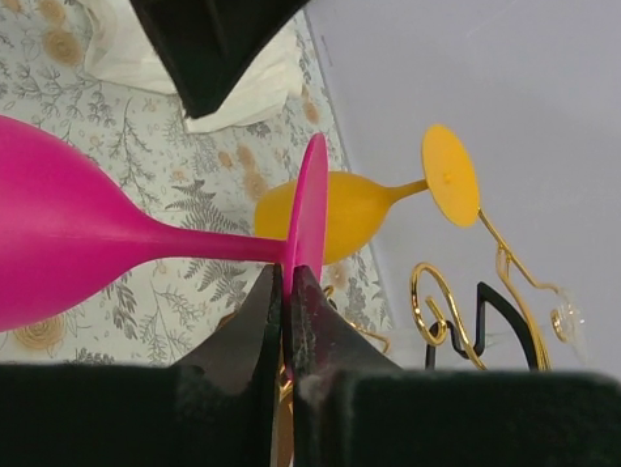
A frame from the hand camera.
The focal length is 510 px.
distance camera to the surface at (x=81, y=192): 15.5 centimetres.
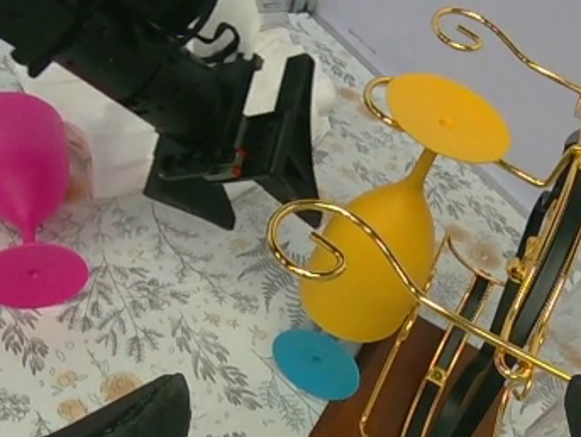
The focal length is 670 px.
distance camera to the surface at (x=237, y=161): 45.9 centimetres.
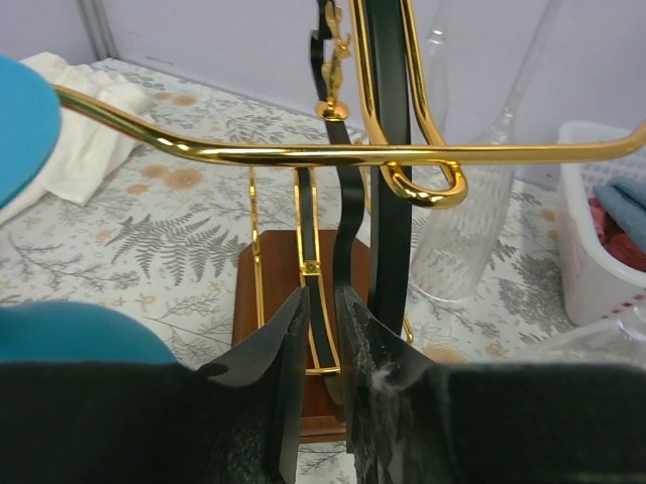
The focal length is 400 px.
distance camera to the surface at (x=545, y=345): 35.3 centimetres.
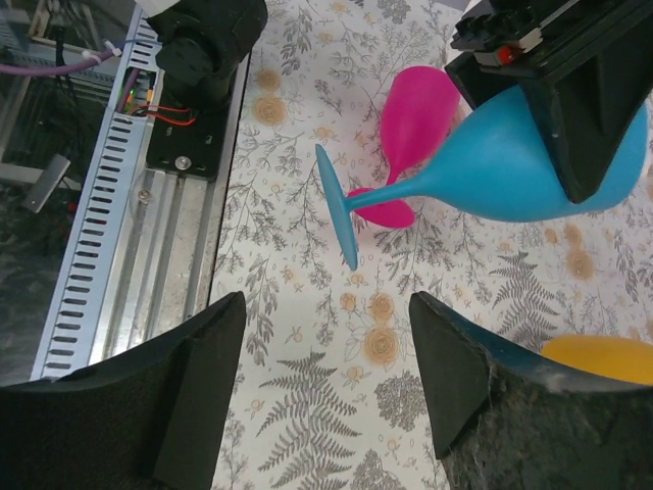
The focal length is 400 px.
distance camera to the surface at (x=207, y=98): 39.7 centimetres.
